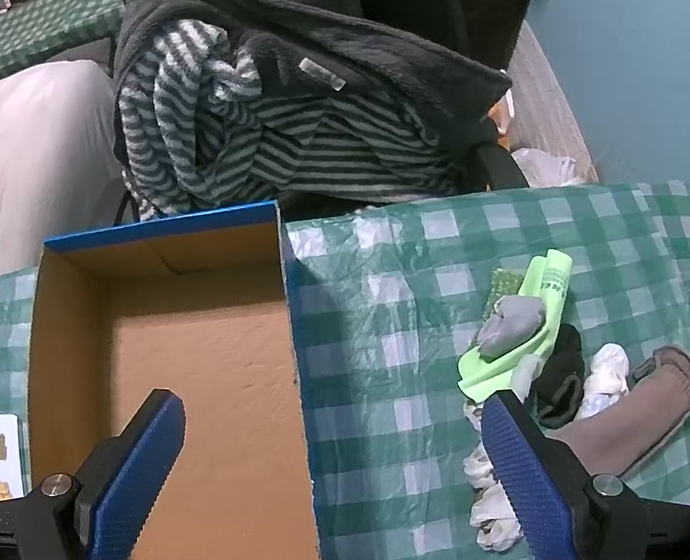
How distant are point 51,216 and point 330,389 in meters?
0.802

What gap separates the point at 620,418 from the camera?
0.304 meters

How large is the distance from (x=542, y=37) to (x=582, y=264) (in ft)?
2.580

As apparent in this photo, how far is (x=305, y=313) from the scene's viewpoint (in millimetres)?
414

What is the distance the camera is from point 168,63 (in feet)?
1.356

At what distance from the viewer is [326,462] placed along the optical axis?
36.6 cm

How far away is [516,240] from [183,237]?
0.324 metres

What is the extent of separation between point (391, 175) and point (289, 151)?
0.529 ft

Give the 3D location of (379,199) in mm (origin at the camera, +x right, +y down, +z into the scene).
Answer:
(52, -121, 654)

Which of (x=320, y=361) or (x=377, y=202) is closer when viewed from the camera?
(x=320, y=361)

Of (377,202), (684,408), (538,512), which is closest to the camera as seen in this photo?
(538,512)

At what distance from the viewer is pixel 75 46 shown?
3.876ft

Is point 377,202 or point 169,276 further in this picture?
point 377,202

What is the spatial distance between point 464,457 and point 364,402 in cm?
10.4

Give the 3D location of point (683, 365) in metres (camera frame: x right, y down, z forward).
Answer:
(0.314, 0.079, 0.314)

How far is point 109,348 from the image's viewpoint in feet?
1.320

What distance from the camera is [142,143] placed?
48.4cm

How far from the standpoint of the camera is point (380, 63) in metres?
0.469

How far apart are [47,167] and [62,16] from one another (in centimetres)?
86.0

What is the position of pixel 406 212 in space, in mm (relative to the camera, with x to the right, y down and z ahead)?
(64, -69, 449)

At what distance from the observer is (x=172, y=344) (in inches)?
15.91

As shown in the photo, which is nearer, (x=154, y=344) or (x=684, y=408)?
(x=684, y=408)

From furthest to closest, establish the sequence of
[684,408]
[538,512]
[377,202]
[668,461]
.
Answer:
[377,202]
[668,461]
[684,408]
[538,512]
